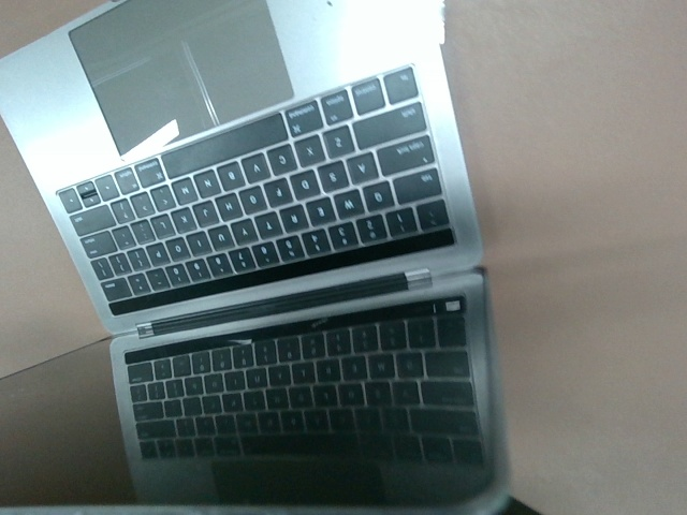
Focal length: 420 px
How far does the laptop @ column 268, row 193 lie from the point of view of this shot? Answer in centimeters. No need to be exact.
Looks like 26 centimeters.
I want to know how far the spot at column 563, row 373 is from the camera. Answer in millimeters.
259 millimeters or so.
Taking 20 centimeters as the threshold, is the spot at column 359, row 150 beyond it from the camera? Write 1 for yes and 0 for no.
1
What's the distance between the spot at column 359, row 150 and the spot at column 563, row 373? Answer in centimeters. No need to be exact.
Around 19 centimeters, point to point.
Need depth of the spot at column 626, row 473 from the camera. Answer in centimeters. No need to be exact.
The camera is 27 centimeters from the spot at column 626, row 473.
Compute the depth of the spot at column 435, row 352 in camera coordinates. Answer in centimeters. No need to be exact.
Estimated at 25 centimeters.
